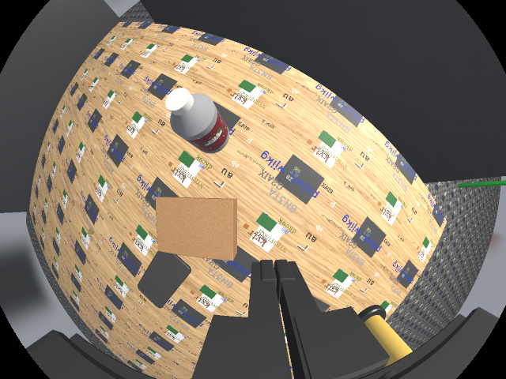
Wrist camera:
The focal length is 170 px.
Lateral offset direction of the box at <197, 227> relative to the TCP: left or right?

left

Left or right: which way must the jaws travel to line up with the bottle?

left

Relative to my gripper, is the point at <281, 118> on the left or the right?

right

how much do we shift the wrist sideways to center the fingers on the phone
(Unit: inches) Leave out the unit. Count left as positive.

7.8

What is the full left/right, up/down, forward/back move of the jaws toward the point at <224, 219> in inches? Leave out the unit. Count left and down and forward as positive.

[2.2, 0.0, 6.1]

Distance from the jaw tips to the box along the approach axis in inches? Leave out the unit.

6.2

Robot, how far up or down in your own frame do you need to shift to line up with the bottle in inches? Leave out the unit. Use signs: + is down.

-5.0

